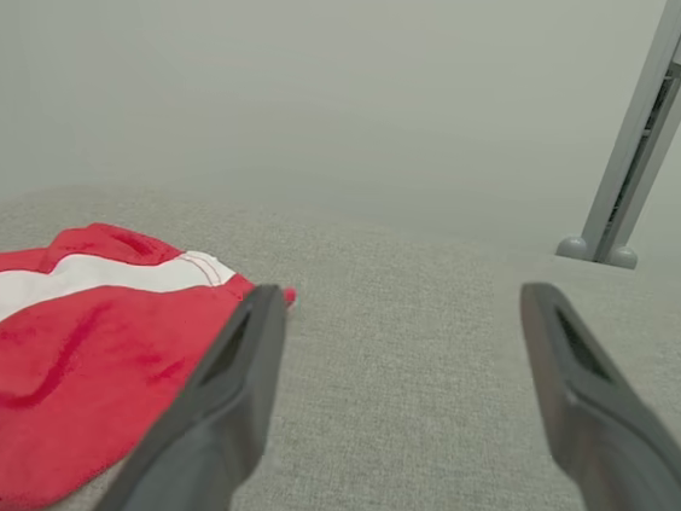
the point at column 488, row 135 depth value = 713 mm
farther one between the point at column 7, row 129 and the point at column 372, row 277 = the point at column 7, row 129
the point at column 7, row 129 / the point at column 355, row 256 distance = 614 mm
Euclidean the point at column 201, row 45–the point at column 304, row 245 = 414 mm
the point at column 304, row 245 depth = 410 mm
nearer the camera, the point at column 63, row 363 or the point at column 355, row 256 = the point at column 63, row 363
